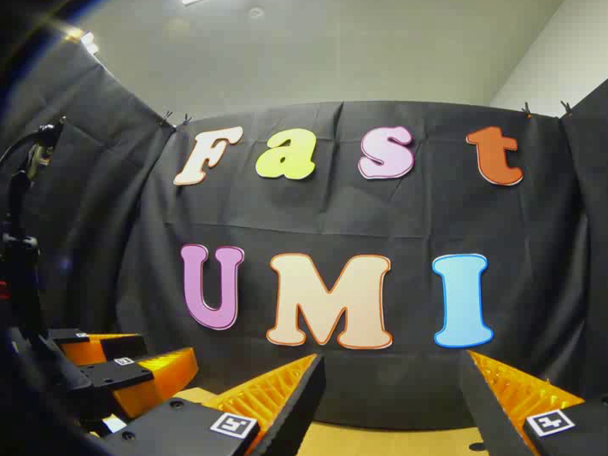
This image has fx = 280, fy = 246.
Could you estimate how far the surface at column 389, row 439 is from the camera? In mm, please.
540 mm.
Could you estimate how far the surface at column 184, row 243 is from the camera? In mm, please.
938 mm.
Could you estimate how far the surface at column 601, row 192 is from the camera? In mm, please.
462 mm.
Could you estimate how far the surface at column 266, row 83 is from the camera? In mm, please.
2139 mm.
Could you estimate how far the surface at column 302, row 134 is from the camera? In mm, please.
994 mm.
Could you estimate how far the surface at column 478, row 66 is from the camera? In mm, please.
1526 mm.
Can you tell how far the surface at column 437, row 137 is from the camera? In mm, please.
841 mm.
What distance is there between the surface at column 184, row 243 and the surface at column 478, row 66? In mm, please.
2438 mm.
